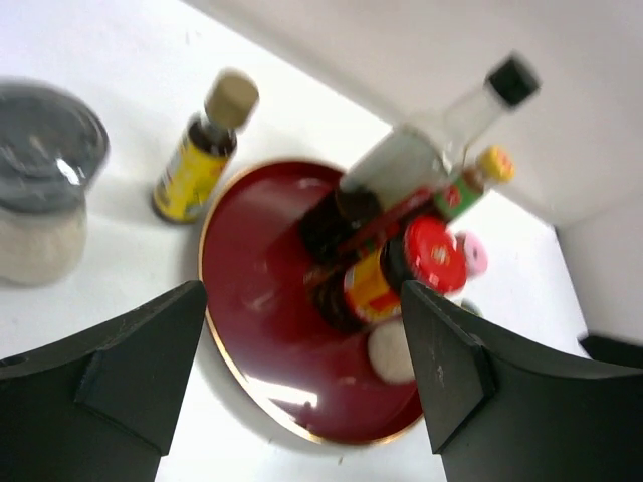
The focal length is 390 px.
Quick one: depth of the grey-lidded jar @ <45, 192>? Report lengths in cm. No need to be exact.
19 cm.

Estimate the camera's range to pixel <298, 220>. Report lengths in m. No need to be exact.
0.43 m.

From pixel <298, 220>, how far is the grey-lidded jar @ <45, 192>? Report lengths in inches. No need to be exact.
10 in.

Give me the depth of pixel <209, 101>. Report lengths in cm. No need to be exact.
25 cm.

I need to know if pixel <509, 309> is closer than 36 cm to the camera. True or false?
False.

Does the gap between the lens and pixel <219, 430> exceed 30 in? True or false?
False.

